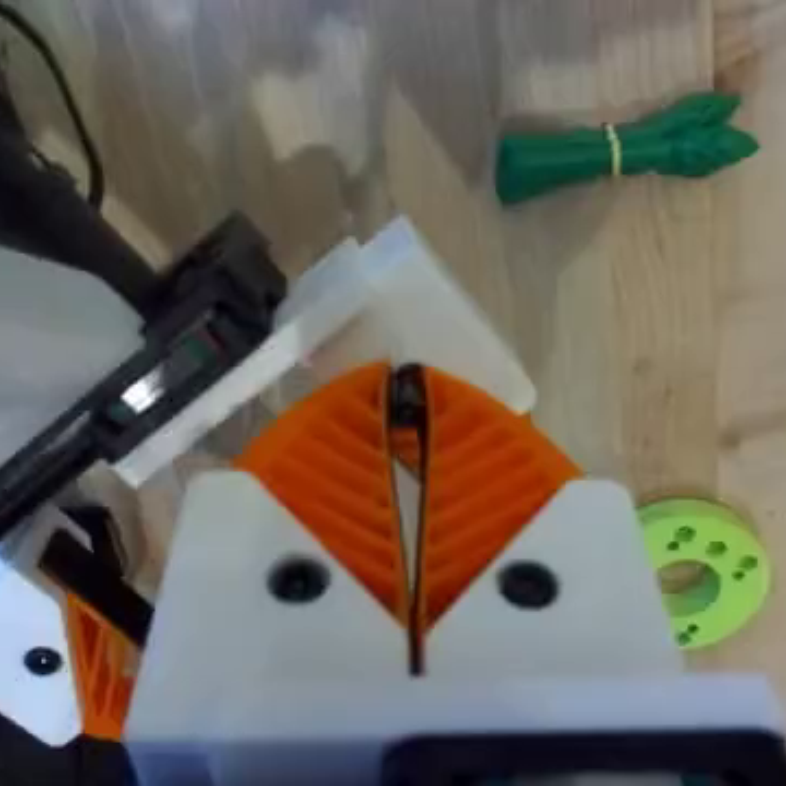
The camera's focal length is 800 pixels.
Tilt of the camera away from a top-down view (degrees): 26
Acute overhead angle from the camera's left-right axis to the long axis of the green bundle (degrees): 10
